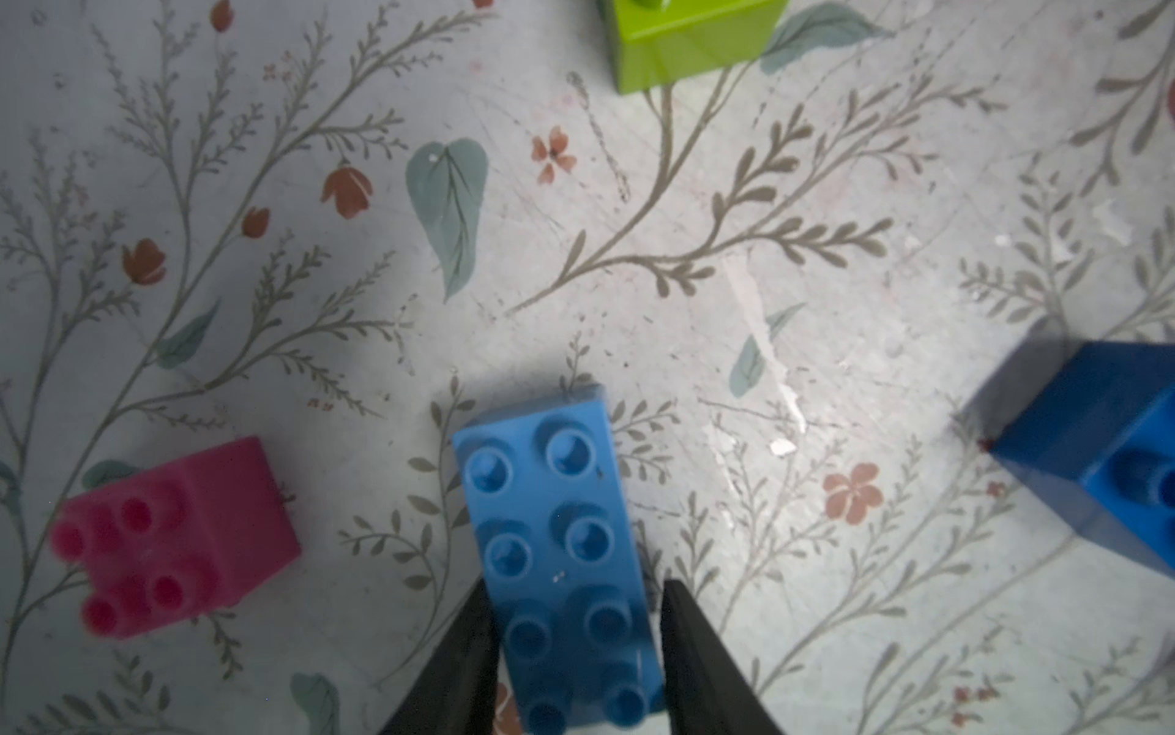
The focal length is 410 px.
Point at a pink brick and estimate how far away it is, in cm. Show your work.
Location: (171, 541)
Endpoints: (149, 469), (199, 615)
Apparent size = sqrt((199 - 149)**2 + (615 - 469)**2) = 154 px
Physical size ~ 3.1 cm
Distance = focal length * physical size / apparent size = 410 * 3.1 / 154 = 8.3 cm
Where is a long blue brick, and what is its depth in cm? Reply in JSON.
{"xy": [546, 509], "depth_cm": 8.2}
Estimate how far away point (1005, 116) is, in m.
0.089
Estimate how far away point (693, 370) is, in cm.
9.7
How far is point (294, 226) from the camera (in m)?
0.100
